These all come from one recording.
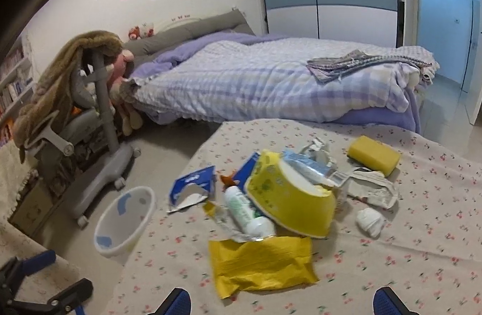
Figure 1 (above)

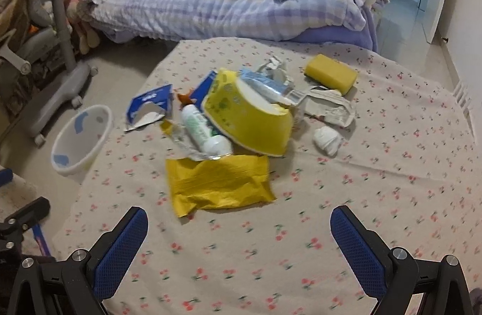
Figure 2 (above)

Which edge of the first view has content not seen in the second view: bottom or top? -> Top
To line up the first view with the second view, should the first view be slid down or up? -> Up
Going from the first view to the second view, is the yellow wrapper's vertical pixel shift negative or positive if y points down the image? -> Negative
